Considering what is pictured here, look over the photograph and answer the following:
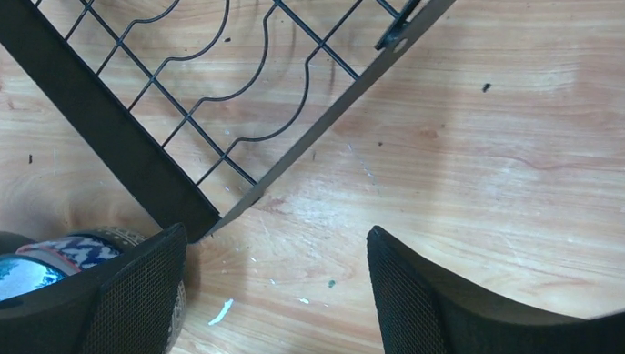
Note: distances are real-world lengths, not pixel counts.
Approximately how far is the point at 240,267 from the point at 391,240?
184 millimetres

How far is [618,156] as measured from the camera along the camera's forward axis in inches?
8.11

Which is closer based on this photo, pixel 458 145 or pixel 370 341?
pixel 458 145

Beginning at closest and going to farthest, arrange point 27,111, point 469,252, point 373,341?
point 469,252 → point 373,341 → point 27,111

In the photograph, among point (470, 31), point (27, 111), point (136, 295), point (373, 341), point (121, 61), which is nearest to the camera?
point (136, 295)

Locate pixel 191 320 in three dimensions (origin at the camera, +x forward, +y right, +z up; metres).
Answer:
(0.310, -0.098, -0.117)

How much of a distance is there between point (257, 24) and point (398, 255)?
0.19 metres

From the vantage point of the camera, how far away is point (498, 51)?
0.21 metres

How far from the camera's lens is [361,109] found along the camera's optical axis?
0.788 ft

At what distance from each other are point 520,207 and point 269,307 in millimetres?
178

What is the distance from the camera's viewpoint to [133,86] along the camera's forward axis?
288 millimetres

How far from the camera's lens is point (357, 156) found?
246 millimetres

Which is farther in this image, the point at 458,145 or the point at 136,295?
the point at 458,145

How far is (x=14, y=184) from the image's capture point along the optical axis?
0.35 m

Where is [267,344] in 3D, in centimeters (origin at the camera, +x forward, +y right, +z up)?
(29.1, -3.4, -12.6)

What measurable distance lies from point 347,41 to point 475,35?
7.0 centimetres

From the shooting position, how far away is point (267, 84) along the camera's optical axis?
0.837ft

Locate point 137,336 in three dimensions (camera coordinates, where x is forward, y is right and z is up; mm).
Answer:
(101, -47, -43)

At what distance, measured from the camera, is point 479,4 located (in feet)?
0.70

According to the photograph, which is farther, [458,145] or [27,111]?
[27,111]

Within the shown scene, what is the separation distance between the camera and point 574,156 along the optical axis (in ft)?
0.69

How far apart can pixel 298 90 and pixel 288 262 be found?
4.63 inches

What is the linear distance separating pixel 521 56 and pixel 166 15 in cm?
22.5
